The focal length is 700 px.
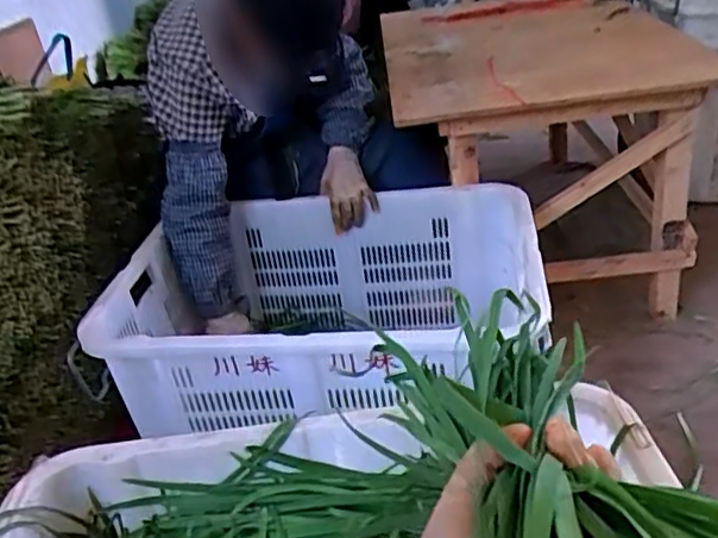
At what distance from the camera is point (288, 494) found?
31.48 inches

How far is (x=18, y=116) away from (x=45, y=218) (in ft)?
0.513

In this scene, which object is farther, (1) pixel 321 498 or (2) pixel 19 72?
(2) pixel 19 72

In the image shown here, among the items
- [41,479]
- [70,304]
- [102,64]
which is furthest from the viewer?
[102,64]

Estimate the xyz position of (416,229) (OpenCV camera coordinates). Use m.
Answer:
(0.111, -0.076, 1.350)

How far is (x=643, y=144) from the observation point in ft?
4.309

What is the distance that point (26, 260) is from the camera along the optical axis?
105.1 cm

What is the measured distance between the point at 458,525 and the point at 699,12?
1763mm

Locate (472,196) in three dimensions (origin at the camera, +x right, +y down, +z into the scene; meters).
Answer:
(0.211, -0.133, 1.306)

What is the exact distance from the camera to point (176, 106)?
1.161 m

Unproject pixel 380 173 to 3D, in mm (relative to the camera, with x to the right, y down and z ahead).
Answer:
(46, -200, 1474)

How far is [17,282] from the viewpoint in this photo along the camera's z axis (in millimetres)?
1029

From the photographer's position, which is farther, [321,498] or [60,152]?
[60,152]

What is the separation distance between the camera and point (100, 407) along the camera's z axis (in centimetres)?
126.4

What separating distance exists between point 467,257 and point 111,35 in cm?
181.0

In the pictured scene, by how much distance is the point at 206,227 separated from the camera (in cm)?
125.3

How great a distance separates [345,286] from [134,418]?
50.6 centimetres

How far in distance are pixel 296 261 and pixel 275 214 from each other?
109 mm

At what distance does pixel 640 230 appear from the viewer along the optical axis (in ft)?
6.042

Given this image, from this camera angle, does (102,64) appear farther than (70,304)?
Yes

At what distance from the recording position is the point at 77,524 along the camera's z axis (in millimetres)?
802

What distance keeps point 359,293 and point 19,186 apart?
65.0 centimetres

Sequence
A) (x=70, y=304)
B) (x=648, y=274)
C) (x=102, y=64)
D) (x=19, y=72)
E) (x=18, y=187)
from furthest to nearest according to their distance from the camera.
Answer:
1. (x=102, y=64)
2. (x=19, y=72)
3. (x=648, y=274)
4. (x=70, y=304)
5. (x=18, y=187)
